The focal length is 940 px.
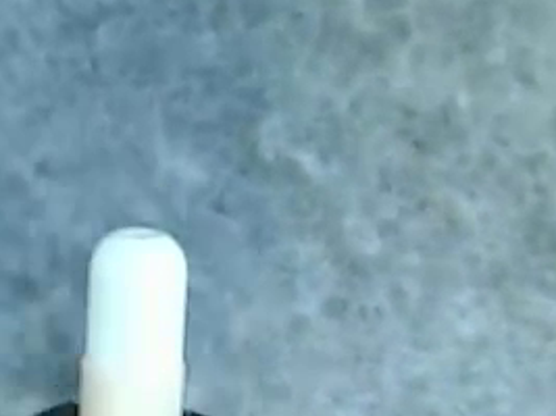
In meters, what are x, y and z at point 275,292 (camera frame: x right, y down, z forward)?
(0.000, 0.012, 0.135)

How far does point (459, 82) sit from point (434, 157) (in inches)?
0.42

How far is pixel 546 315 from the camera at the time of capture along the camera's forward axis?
5.49 inches

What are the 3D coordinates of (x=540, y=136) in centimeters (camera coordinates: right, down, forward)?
(3.6, -1.0, 13.6)

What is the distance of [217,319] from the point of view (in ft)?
0.444

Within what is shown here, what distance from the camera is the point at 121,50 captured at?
5.05 inches

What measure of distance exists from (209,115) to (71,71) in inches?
0.78

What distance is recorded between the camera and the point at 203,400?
0.453 feet

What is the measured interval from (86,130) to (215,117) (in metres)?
0.018

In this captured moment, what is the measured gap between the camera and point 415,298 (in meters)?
0.137

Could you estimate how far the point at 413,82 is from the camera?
0.435 feet

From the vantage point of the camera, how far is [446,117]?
13.4 centimetres

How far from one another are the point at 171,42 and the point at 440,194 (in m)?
0.043

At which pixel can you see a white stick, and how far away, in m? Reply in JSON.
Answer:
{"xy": [134, 348], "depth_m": 0.116}

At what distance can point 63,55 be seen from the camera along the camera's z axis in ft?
0.419
